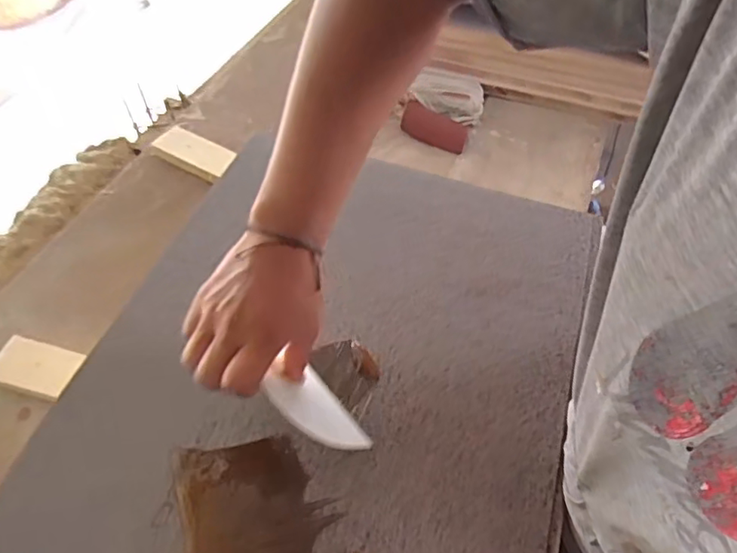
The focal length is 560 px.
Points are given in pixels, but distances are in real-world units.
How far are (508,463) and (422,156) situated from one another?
1.657 ft

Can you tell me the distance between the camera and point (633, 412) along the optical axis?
29.3 cm

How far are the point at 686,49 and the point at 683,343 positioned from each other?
0.413ft

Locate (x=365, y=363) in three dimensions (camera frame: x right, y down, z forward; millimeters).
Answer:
(-2, 83, 518)

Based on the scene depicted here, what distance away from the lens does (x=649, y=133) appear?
26.5cm

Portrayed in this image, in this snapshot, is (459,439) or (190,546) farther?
(459,439)

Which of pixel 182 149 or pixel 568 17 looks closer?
pixel 568 17

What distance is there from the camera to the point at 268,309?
1.317ft

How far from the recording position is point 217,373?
1.270 ft

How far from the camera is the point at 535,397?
49.3cm

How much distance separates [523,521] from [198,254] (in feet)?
1.29

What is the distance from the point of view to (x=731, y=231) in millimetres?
212

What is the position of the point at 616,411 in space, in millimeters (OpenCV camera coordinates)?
(144, 78, 305)

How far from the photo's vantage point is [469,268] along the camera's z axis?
58.9 cm

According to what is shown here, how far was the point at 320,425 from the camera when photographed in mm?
425

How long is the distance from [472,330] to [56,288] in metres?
0.46

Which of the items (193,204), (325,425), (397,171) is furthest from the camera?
(193,204)

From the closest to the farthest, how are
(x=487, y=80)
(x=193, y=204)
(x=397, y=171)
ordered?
1. (x=397, y=171)
2. (x=193, y=204)
3. (x=487, y=80)

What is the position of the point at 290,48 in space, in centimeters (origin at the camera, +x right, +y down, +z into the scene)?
(-11.7, -34.8, 93.1)

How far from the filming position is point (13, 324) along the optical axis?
0.61 meters

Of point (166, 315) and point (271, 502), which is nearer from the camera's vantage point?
point (271, 502)

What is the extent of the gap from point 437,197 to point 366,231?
4.02 inches

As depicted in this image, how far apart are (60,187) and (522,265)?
3.039ft
